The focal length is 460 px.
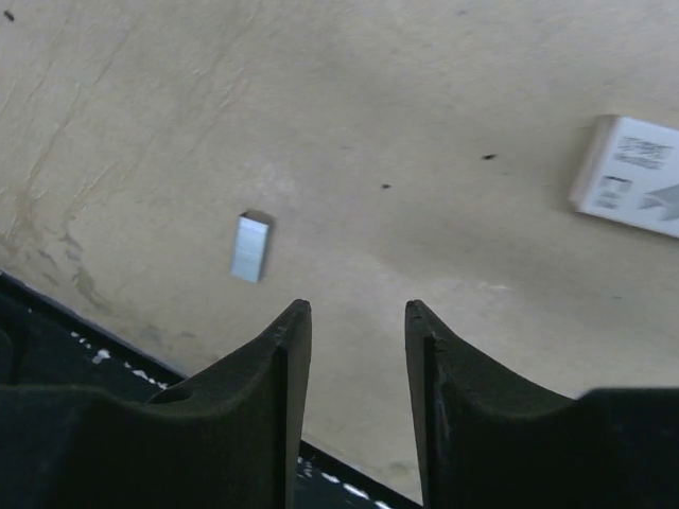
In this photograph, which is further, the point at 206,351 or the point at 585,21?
the point at 206,351

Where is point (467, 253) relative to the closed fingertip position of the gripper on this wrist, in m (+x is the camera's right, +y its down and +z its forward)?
(0.043, -0.018, 0.025)

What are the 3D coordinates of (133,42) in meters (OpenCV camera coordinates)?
(-0.077, -0.079, 0.176)

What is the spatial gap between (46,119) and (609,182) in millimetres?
216

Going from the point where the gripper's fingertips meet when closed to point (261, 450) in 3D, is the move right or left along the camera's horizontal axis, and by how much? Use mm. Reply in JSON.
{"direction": "left", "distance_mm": 19}

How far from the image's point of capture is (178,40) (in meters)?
0.171

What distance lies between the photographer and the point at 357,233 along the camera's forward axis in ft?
0.596

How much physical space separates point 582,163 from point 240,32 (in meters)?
0.128

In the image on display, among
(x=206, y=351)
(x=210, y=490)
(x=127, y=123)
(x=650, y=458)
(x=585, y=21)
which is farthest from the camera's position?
(x=206, y=351)

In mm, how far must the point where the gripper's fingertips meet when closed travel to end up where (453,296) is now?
51

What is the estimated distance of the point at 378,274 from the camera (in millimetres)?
186

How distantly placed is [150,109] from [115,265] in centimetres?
7.6

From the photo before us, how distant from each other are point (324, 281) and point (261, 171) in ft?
0.168

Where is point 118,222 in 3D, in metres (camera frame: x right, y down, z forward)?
(-0.097, -0.014, 0.207)

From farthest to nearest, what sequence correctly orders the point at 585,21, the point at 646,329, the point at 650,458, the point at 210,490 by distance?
the point at 646,329 > the point at 585,21 > the point at 210,490 > the point at 650,458

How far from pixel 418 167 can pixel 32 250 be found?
0.611ft

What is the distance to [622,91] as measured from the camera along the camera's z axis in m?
0.142

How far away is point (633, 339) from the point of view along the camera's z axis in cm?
17.0

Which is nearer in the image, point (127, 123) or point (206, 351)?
point (127, 123)

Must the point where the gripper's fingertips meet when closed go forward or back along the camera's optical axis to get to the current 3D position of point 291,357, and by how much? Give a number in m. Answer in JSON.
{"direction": "back", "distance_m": 0.045}

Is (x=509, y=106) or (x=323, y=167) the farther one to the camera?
(x=323, y=167)

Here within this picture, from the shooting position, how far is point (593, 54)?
0.141m

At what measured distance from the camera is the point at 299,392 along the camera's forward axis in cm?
12.0

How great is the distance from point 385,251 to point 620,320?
93 millimetres

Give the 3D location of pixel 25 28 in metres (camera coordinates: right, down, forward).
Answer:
(-0.121, -0.087, 0.184)

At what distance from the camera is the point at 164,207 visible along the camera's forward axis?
0.651 feet

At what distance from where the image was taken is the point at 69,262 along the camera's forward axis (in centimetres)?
22.2
